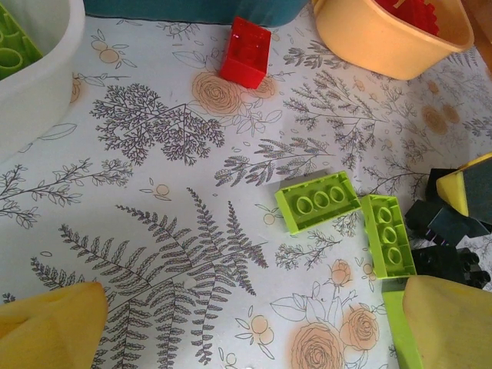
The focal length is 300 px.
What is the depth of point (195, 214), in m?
0.187
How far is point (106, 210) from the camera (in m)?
0.167
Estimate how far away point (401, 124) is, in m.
0.311
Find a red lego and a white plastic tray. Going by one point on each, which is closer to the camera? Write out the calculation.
Red lego: at (244, 63), depth: about 21.8 cm
White plastic tray: at (34, 94), depth: about 12.1 cm
Comparison: 12.1 < 21.8
Answer: white plastic tray
